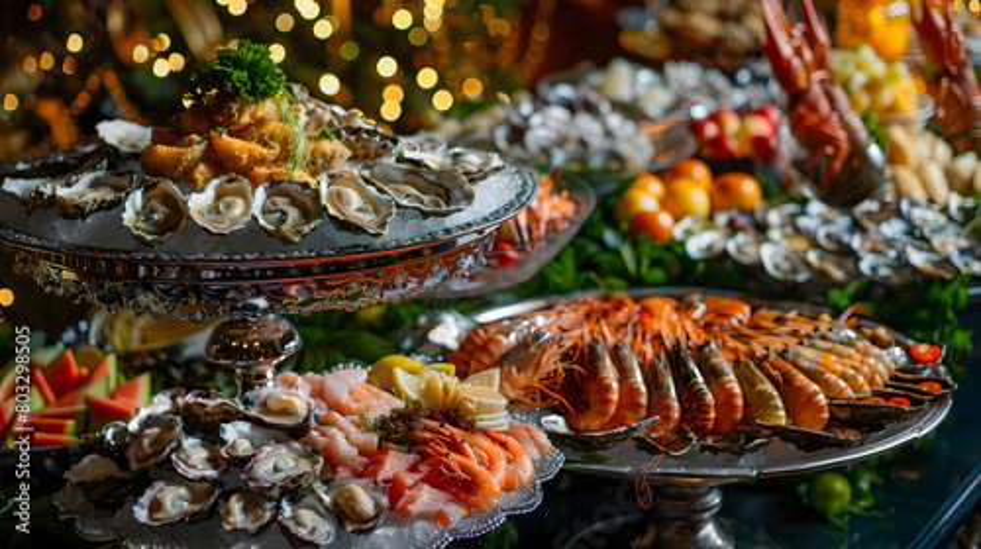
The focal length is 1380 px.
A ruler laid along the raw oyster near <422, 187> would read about 93 mm.
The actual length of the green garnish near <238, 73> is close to 72 mm.
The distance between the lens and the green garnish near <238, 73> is 1119 mm.
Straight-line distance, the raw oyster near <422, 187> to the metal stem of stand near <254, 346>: 204 mm.
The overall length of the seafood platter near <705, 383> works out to 468 mm.
